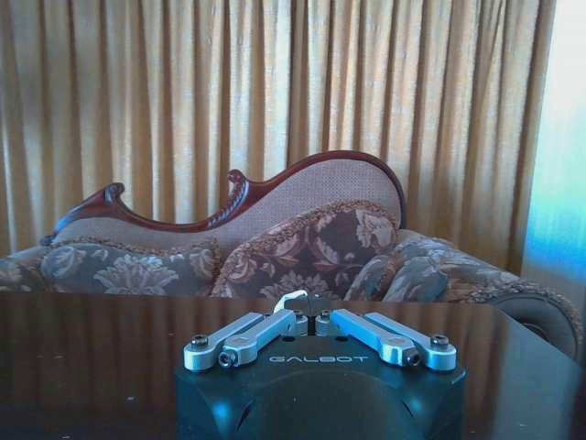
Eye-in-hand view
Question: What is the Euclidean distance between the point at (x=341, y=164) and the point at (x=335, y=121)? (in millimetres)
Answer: Estimated: 658 millimetres.

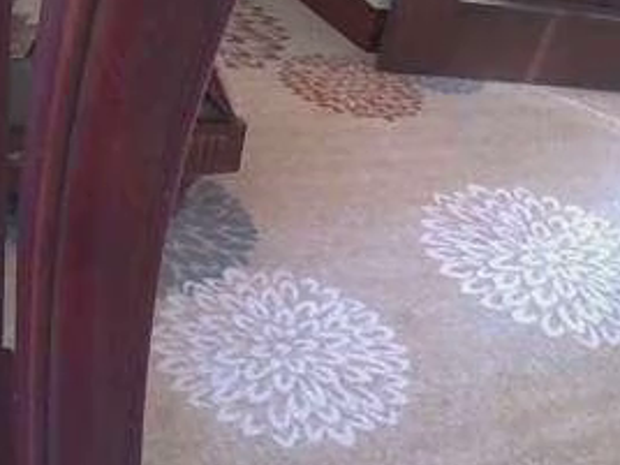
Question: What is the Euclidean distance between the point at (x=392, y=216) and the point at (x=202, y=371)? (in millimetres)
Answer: Estimated: 519 millimetres.

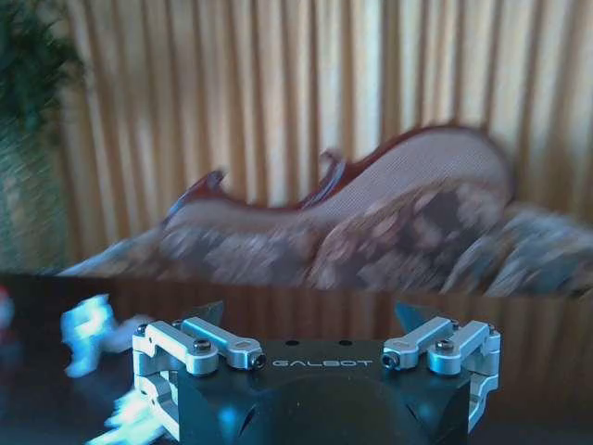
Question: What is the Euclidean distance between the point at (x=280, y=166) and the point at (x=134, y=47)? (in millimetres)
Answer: Estimated: 1190 millimetres.

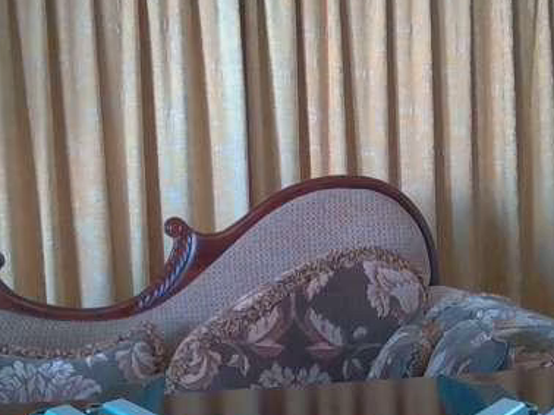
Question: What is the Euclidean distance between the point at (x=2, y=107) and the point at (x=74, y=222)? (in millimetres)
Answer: Estimated: 510 millimetres.

